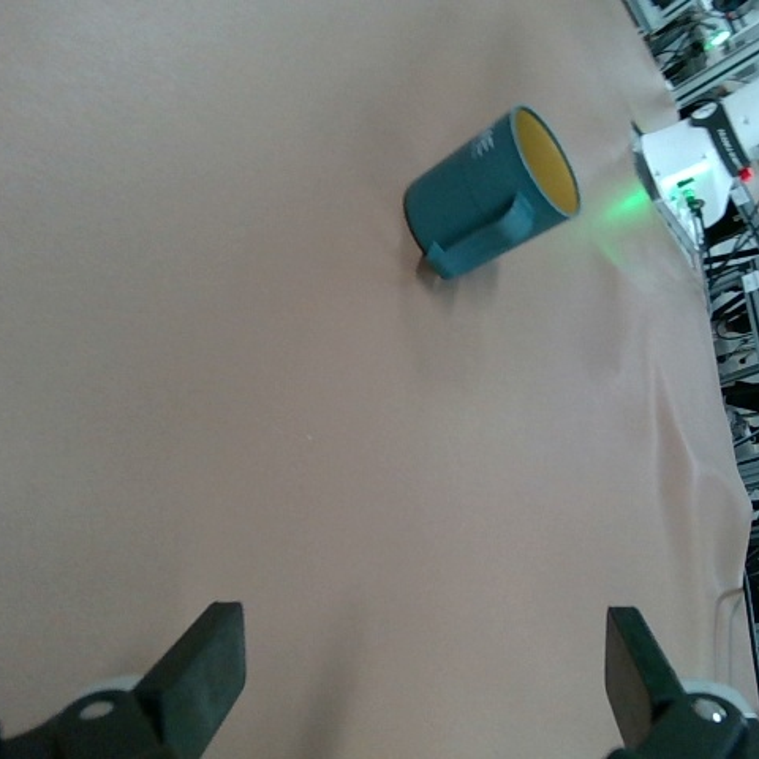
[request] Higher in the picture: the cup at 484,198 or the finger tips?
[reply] the cup at 484,198
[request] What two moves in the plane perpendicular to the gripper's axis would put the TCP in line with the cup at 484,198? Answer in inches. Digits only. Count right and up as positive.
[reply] [+0.9, +6.3]
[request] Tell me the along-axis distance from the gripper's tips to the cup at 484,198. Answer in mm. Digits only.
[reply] 231
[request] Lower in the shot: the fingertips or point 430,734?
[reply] point 430,734
